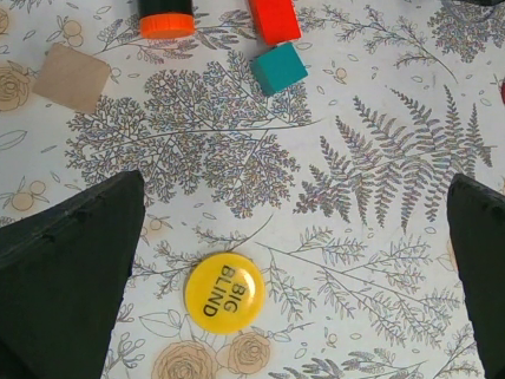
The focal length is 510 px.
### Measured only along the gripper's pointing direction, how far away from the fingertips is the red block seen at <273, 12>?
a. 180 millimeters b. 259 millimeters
a

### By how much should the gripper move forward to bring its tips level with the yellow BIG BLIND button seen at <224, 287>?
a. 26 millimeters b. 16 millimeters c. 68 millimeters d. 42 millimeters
d

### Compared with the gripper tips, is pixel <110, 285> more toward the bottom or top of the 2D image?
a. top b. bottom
b

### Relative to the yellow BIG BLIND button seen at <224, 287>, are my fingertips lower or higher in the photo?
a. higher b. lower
a

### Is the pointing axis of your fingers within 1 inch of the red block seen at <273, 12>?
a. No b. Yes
a

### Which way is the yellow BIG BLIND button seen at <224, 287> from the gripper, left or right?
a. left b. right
a

